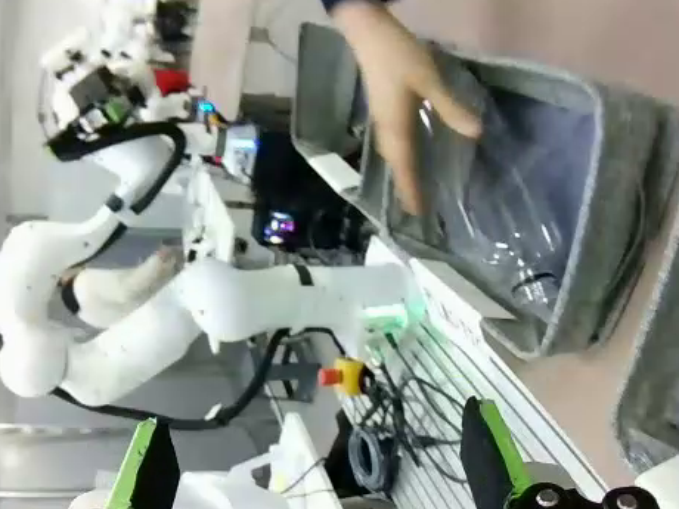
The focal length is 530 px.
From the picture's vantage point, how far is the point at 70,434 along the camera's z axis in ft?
10.971

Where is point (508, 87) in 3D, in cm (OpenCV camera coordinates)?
(17.6, -17.4, 52.5)

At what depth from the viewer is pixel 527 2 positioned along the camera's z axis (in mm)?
517

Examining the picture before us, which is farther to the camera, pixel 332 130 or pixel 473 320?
pixel 332 130

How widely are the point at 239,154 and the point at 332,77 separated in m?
1.122

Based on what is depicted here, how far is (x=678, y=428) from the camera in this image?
0.336 meters

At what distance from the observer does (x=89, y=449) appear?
3.322m

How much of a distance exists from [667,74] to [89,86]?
672 millimetres

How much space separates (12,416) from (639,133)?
4.044m

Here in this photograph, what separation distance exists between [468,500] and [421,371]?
25.0cm

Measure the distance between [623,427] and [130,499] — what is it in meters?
0.338

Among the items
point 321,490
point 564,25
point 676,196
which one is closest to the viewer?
point 676,196

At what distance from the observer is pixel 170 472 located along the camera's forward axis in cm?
12.8

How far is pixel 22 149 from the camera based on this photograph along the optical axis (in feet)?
16.984

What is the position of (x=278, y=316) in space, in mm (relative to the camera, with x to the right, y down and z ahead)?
(-105, 106, 920)

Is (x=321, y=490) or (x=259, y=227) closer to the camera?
(x=321, y=490)

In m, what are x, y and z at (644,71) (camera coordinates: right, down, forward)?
(0.259, -0.158, 0.390)

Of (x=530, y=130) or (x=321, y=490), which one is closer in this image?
(x=530, y=130)

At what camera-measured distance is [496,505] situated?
0.364 feet

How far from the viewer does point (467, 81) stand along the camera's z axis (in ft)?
1.839

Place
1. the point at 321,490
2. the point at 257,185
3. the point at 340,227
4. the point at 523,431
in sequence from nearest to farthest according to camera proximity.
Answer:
1. the point at 523,431
2. the point at 321,490
3. the point at 257,185
4. the point at 340,227

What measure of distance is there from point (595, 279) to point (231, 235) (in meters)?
1.885

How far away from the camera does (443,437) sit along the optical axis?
870 millimetres
